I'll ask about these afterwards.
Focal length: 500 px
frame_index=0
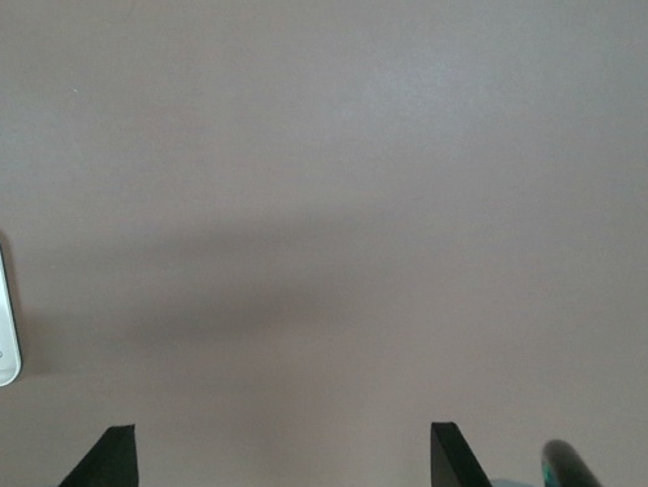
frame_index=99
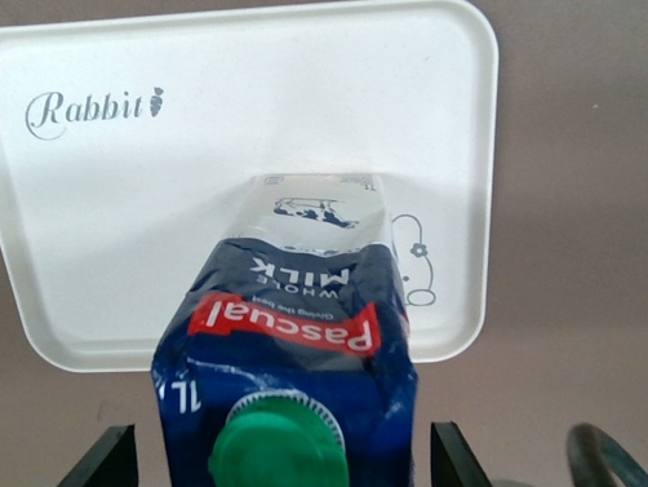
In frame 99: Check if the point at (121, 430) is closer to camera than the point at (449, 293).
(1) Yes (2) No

(1) Yes

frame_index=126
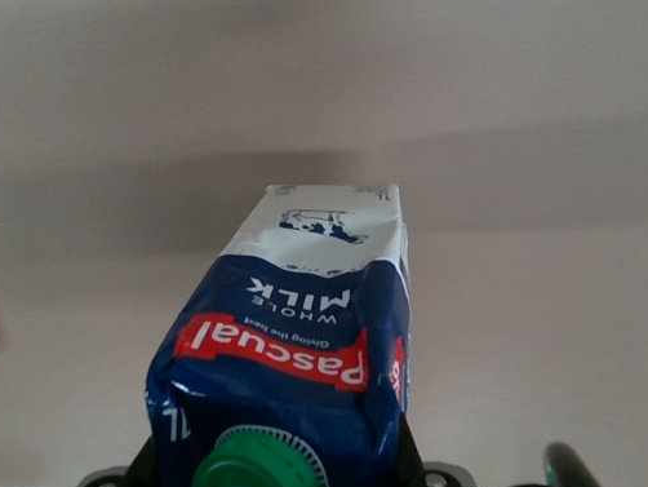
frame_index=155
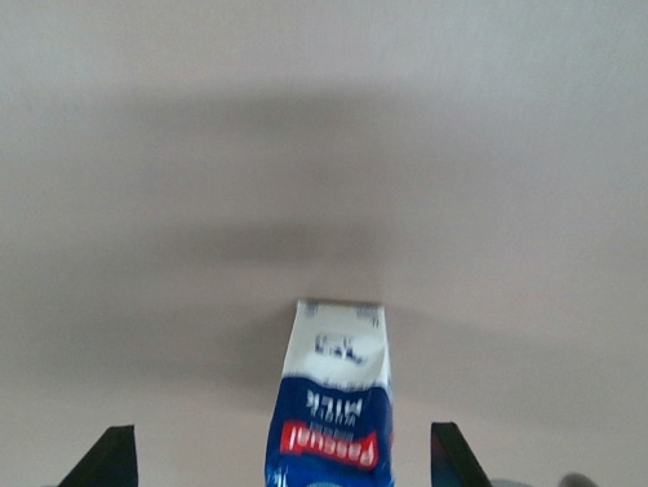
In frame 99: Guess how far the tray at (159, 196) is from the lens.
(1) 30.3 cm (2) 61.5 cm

(1) 30.3 cm

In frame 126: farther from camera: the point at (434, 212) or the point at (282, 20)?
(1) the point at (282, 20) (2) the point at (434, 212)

(2) the point at (434, 212)

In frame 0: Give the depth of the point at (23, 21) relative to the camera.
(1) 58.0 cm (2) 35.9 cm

(1) 58.0 cm

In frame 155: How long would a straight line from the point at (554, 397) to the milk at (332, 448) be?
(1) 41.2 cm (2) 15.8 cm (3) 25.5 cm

(3) 25.5 cm

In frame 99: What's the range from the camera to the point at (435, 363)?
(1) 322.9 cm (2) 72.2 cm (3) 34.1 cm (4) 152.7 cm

(3) 34.1 cm

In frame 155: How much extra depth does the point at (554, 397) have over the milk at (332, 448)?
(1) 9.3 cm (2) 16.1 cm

(2) 16.1 cm

